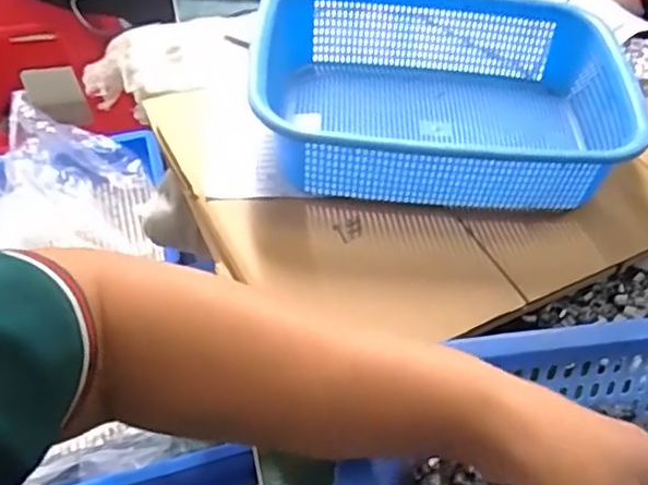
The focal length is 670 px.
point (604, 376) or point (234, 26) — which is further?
point (234, 26)

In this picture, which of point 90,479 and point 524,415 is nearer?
point 524,415

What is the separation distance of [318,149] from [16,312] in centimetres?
23.4

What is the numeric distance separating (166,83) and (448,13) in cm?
28.0

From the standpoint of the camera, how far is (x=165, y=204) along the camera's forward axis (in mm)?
551

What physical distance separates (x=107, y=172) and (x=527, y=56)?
73.4cm

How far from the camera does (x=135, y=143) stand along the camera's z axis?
1.199m

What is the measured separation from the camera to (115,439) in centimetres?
84.8

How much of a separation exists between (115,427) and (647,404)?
2.168 feet

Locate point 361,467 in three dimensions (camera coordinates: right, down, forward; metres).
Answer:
(0.019, 0.113, 0.328)

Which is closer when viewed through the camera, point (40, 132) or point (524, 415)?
point (524, 415)

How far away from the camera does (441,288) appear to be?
457 mm

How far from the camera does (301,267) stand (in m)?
0.468

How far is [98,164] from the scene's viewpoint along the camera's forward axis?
3.722ft

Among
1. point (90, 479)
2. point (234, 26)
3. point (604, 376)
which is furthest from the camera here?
point (90, 479)

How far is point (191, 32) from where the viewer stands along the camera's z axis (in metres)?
0.716

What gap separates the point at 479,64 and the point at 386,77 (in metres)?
0.087

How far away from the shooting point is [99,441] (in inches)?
33.09

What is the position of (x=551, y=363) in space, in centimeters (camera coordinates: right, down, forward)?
(13.5, 7.2, 38.1)

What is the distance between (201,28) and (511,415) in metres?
0.554

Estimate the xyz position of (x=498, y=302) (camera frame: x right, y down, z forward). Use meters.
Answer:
(0.120, 0.041, 0.450)

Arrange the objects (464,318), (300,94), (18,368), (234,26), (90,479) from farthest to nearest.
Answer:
(90,479) > (234,26) > (300,94) > (464,318) > (18,368)

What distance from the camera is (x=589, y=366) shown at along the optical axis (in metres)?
0.386
